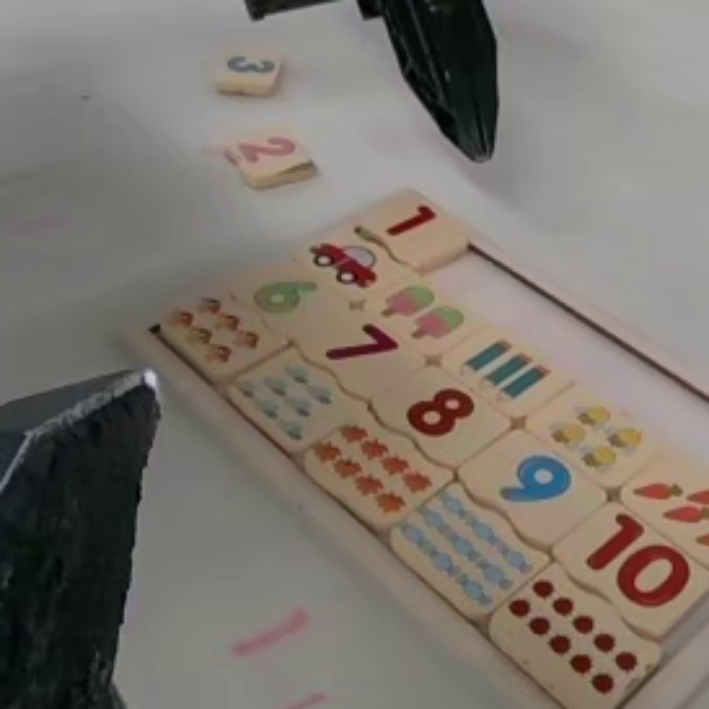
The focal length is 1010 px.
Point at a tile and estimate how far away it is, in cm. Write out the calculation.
Position in the image: (555, 630)
Edges: (518, 594), (629, 694)
Size in pixels = √((629 - 518)² + (694 - 594)²) = 149 px
True size ≈ 3.6 cm
Distance = focal length · true size / size in pixels = 1010 · 3.6 / 149 = 24.4 cm
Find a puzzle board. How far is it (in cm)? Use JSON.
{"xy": [591, 549], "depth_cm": 26.8}
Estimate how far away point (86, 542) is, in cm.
8.3
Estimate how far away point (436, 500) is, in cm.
27.8
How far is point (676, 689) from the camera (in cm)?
24.1
